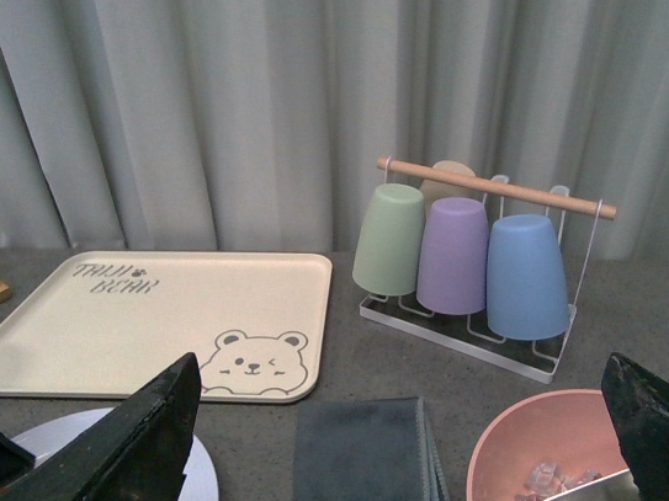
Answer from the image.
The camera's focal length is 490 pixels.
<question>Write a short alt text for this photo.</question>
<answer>Pastel cups hang upside down on a rack beside a cream bear-print tray on a dark grey surface.</answer>
<question>Give the along-axis distance from the fingertip plane to the grey cloth at column 368, row 465.</question>
<answer>19.4 centimeters</answer>
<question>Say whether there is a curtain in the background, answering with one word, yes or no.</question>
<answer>Yes</answer>
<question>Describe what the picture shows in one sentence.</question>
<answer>Black gripper fingers reach over a dark grey tabletop holding a cream tray with a bear drawing, a rack of upside-down cups, a folded dark cloth, a white plate and a pink bowl with clear chunks in it, with a grey curtain behind.</answer>
